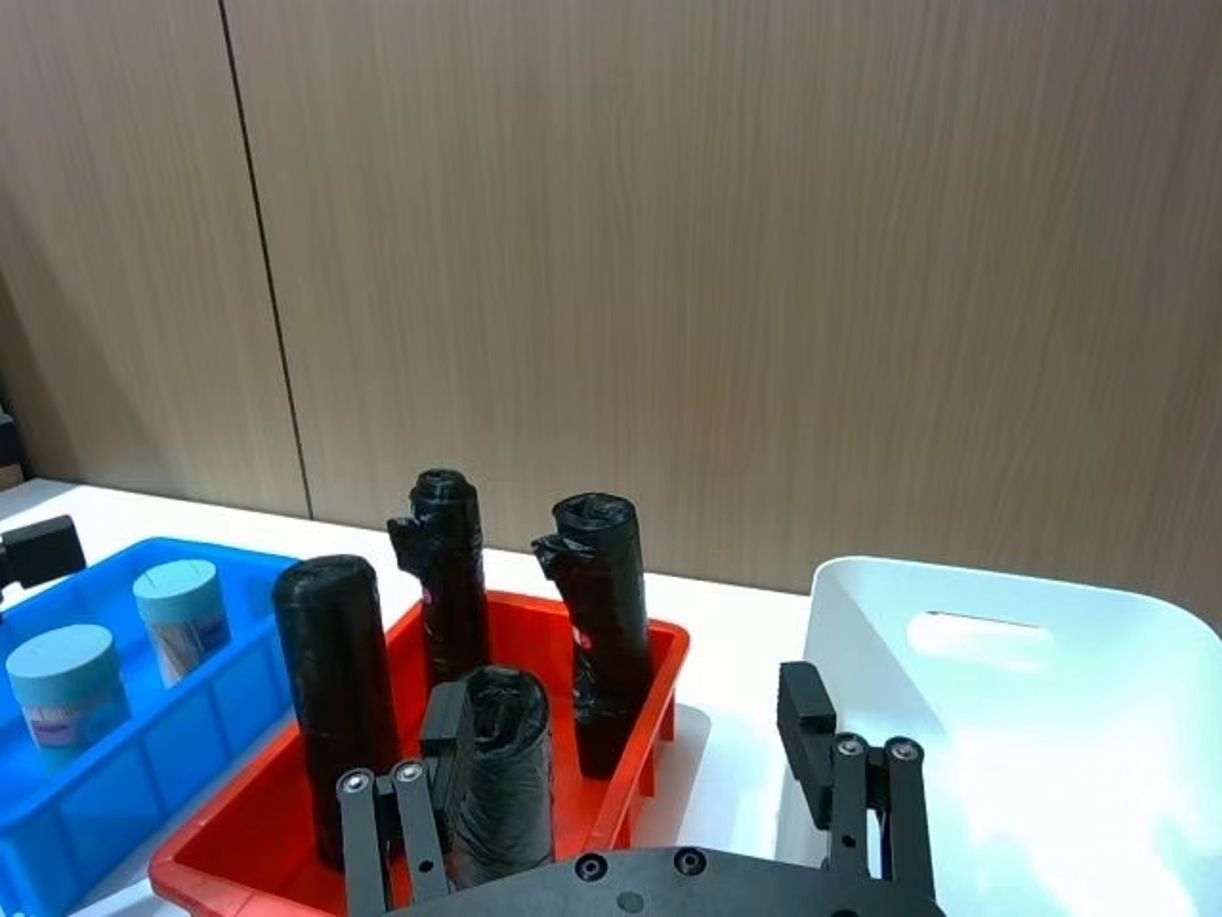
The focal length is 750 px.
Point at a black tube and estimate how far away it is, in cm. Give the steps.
Position in the image: (329, 616)
Edge pixels: (296, 716), (393, 702)
Apparent size = √((393 - 296)² + (716 - 702)²) = 98 px
Real size ≈ 4.3 cm
Distance = focal length · real size / apparent size = 750 · 4.3 / 98 = 32.9 cm
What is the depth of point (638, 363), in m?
0.60
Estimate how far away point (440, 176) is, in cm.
59.4
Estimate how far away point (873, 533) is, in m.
0.59
